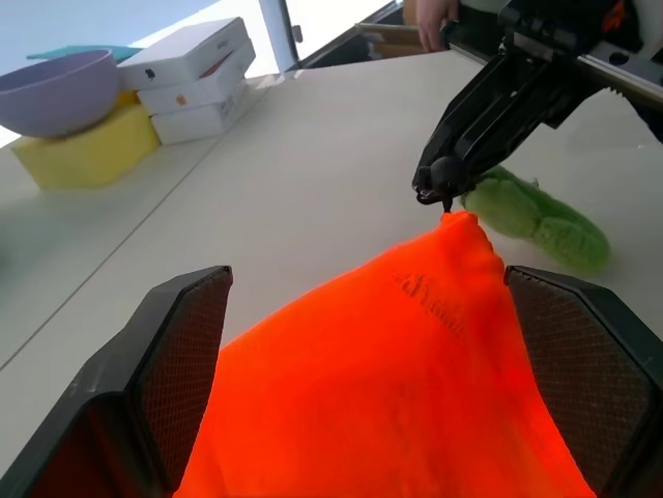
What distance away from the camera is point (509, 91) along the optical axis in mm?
175

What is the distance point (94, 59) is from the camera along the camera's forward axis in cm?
43.7

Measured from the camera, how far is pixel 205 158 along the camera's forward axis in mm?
435

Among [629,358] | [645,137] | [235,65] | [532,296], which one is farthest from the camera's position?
[235,65]

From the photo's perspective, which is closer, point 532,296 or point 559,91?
point 532,296

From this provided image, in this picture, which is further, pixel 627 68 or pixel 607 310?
pixel 627 68

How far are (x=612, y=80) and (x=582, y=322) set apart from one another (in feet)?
0.371

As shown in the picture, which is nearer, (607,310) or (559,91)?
(607,310)

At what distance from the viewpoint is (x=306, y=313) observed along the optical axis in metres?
0.176

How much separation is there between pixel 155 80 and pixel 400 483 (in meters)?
0.466

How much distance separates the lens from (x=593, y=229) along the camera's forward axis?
0.191 metres

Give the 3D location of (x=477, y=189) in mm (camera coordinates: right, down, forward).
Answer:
(66, -29, 184)

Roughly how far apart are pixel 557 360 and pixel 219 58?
0.528 m

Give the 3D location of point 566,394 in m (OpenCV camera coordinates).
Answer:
(0.045, 0.027, 0.077)

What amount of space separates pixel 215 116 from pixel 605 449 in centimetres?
47.8

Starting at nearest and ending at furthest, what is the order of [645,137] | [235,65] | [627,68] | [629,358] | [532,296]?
[629,358], [532,296], [627,68], [645,137], [235,65]

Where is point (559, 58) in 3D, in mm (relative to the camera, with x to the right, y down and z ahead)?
(87, -75, 153)

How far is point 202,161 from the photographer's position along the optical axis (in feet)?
1.406

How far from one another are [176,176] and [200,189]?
51 mm

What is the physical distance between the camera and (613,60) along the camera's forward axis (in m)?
0.141

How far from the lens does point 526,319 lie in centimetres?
9.4

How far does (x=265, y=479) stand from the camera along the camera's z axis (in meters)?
0.134

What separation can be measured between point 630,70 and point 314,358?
5.92 inches
